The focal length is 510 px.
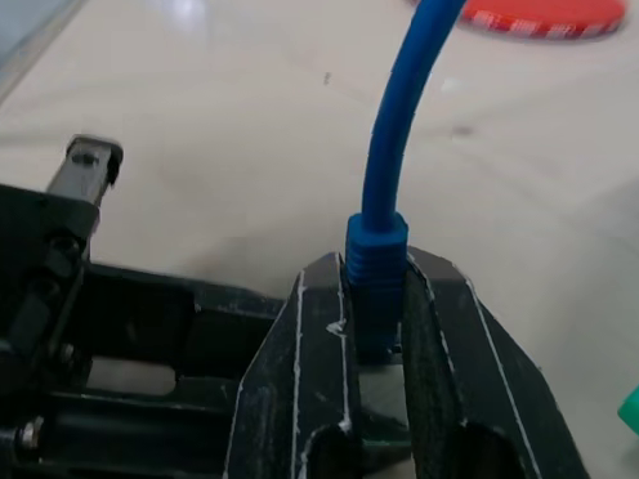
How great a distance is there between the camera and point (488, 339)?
68 millimetres

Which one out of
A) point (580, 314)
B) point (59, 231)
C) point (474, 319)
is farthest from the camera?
point (580, 314)

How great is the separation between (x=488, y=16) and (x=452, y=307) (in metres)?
0.299

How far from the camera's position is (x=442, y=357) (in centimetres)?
6.5

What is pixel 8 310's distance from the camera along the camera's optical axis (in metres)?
0.076

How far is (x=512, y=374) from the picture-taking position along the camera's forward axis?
64 millimetres

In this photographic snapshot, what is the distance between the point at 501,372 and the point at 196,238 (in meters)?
0.116

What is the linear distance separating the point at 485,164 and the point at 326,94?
0.083 meters

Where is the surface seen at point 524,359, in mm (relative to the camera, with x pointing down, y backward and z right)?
(16, -66, 27)

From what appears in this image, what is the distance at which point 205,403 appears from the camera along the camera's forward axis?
89mm

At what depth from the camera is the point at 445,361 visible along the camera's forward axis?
6.5 centimetres

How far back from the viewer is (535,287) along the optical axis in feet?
0.499

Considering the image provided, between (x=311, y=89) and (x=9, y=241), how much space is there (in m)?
0.178

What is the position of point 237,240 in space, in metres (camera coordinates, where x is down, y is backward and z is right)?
(0.000, -0.161, -0.026)

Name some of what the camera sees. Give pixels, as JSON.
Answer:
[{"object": "blue cable", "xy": [414, 74]}]

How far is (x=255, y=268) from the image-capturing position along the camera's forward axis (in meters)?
0.152

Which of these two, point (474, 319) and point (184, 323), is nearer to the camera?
point (474, 319)

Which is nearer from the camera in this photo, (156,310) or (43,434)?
(43,434)
